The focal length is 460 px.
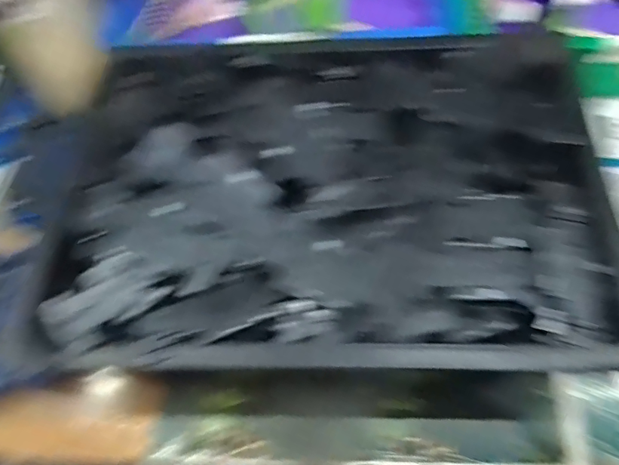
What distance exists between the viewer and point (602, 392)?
32.9 cm

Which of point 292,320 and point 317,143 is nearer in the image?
point 292,320

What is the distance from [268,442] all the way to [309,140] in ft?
0.80

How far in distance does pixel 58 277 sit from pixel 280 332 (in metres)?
0.17

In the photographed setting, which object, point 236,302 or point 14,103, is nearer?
point 236,302

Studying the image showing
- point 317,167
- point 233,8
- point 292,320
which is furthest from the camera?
point 233,8

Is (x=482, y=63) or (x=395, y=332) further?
(x=482, y=63)

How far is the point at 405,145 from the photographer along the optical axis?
1.223 ft

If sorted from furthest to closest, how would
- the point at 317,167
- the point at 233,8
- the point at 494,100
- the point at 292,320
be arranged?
1. the point at 233,8
2. the point at 494,100
3. the point at 317,167
4. the point at 292,320

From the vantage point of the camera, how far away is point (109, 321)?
0.32 m

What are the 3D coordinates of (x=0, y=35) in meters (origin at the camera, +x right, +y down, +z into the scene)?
(-0.299, -0.191, 0.481)

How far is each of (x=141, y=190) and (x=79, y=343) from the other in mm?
112

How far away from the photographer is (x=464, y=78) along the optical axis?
1.326ft

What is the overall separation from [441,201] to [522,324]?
0.364 feet

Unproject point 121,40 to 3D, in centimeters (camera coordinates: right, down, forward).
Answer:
(-19.7, -20.2, 50.9)

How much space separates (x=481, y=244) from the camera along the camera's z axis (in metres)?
0.34

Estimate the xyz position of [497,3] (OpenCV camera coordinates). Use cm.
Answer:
(20.4, -24.7, 48.7)

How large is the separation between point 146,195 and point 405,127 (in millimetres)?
209

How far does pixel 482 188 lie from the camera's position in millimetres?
359

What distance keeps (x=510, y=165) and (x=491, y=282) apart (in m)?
0.11

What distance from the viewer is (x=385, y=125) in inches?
14.87

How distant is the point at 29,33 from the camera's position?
0.48 metres

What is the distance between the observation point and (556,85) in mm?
394
